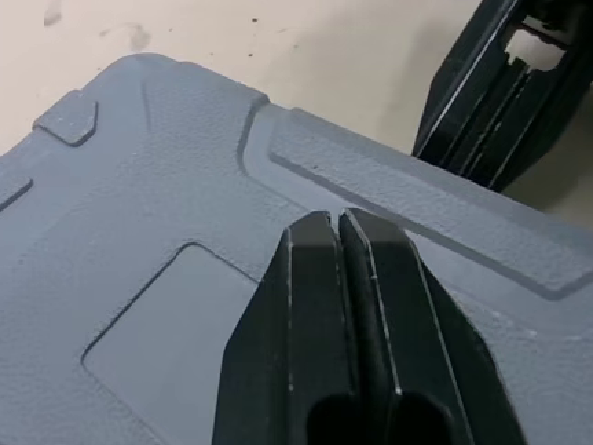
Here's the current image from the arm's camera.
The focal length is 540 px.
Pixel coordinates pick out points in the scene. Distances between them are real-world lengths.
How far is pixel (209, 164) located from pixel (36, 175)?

The distance is about 4.1 cm.

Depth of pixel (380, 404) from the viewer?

5.8 cm from the camera.

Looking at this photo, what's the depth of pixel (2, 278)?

I'd say 10.9 cm.

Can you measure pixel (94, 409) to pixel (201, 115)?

About 6.8 cm, straight-line.

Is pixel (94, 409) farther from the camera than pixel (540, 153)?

Nope

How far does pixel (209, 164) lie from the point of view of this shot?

About 11.8 cm from the camera.

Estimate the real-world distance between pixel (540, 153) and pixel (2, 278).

Best guess: 13.0 cm.

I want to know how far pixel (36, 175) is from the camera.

It's roughly 12.4 cm from the lens.

